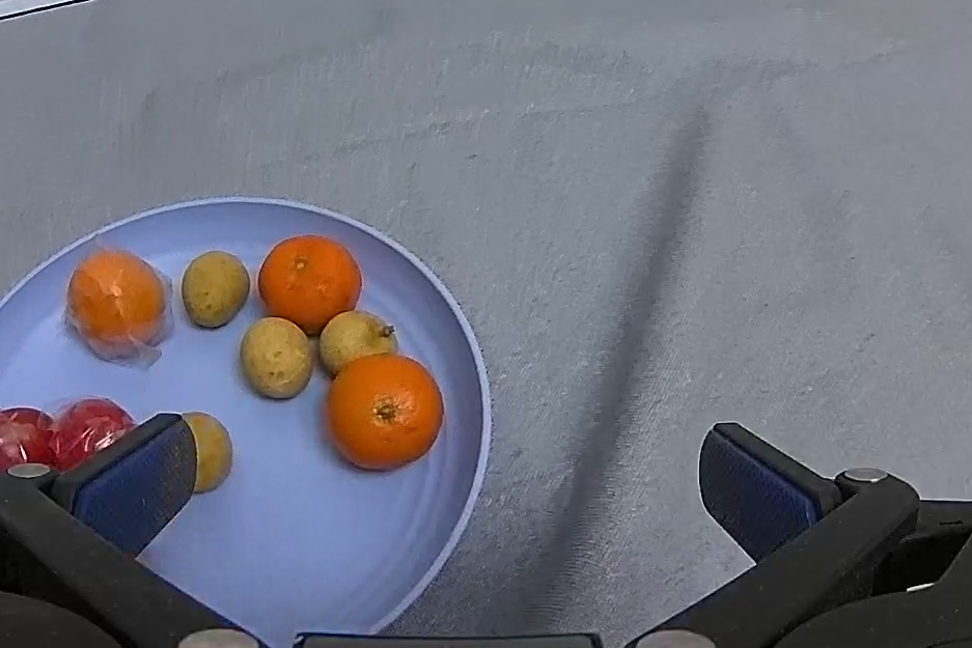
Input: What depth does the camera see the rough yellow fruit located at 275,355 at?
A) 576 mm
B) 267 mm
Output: B
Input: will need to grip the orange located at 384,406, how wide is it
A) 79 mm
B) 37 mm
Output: B
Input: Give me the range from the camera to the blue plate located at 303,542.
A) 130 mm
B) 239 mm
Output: B
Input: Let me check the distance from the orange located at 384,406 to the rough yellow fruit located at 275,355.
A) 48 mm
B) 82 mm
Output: A
